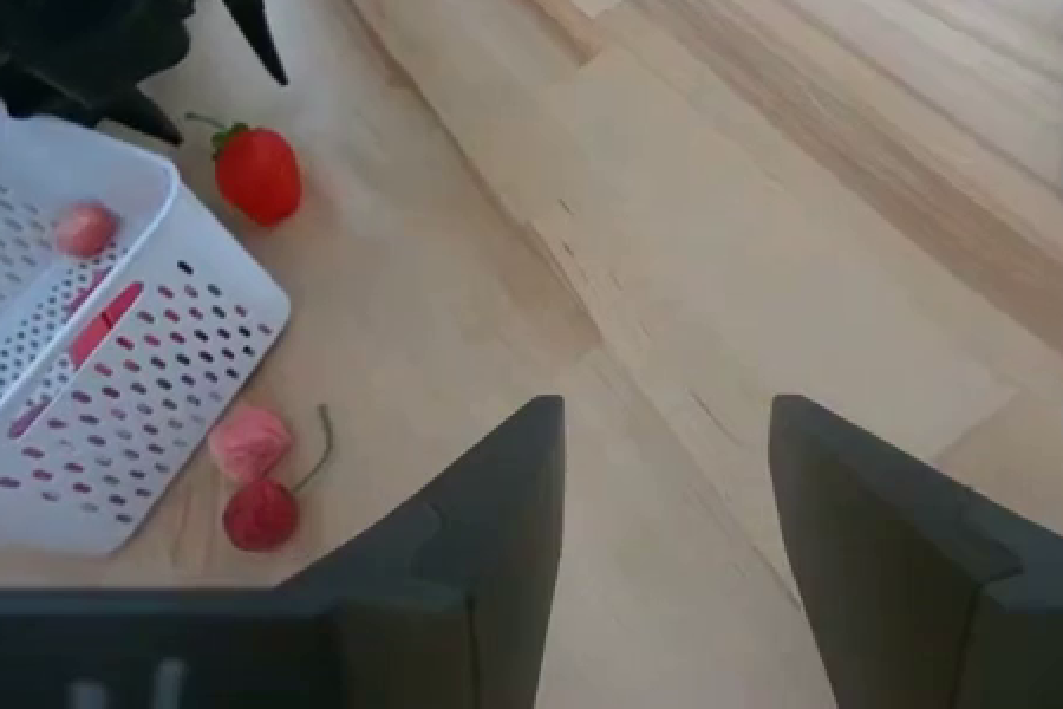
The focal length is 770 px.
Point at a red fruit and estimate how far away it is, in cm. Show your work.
Position in the image: (263, 506)
Edge pixels: (236, 493), (285, 541)
Span in pixels = √((285 − 236)² + (541 − 493)²) = 69 px
Physical span ≈ 2.5 cm
Depth = focal length × physical span ÷ span in pixels = 770 × 2.5 ÷ 69 = 27.9 cm
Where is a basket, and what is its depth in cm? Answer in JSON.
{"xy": [27, 445], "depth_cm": 26.1}
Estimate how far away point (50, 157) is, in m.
0.398
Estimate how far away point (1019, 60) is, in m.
0.306
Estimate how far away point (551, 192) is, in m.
0.339
